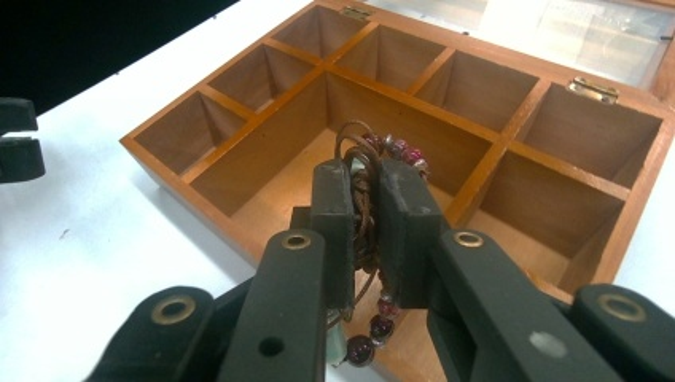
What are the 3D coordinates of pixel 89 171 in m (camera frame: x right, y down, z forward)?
(-0.200, -0.016, 0.278)

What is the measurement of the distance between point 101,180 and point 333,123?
188 mm

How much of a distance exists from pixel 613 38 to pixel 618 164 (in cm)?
17.8

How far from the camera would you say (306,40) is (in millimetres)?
294

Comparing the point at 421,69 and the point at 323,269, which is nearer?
the point at 323,269

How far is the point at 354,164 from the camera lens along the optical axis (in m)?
0.12

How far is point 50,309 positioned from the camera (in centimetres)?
21.1

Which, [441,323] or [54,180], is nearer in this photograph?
[441,323]

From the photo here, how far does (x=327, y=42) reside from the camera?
30.2cm

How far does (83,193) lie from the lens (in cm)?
26.4

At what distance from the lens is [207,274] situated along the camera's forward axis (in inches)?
8.43

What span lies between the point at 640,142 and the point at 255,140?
8.82 inches

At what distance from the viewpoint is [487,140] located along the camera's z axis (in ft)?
0.60

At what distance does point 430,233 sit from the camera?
0.258ft

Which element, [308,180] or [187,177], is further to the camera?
[308,180]

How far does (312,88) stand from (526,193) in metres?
0.15

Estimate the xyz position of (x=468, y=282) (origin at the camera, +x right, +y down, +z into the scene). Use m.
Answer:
(0.023, 0.016, 0.061)

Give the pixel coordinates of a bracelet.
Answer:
(366, 198)
